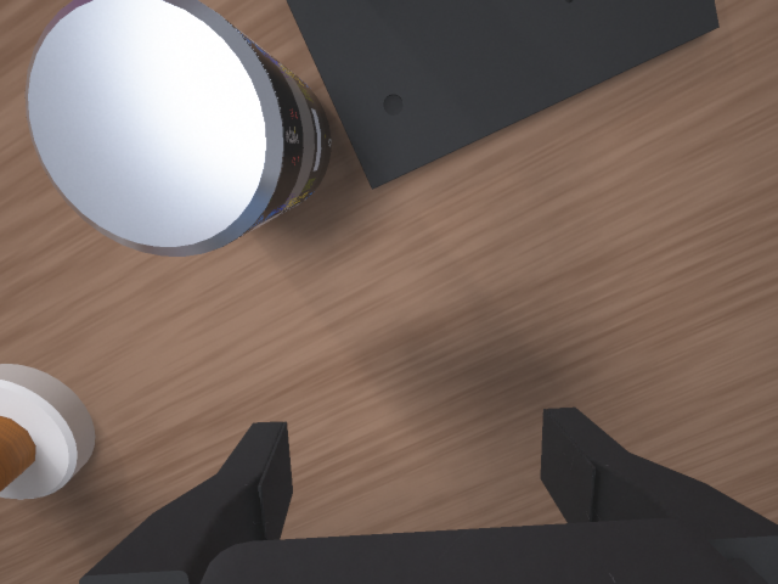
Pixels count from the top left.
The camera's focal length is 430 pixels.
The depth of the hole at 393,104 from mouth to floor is 0.3 centimetres.
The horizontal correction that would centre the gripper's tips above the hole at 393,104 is 10.5 centimetres.
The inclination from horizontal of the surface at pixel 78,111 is 0 degrees.
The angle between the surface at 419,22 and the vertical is 90 degrees.
